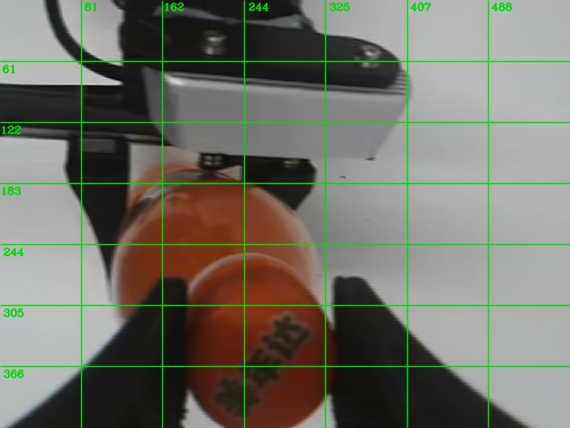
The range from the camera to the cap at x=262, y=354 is 4 inches.
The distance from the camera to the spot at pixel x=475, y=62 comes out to 15 inches.
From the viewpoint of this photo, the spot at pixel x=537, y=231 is 16 inches away.
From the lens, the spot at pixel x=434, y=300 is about 15 inches away.
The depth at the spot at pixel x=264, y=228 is 6 inches.
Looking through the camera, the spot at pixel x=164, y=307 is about 4 inches away.
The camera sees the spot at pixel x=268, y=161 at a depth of 10 inches.
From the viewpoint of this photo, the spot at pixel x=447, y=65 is 15 inches away.
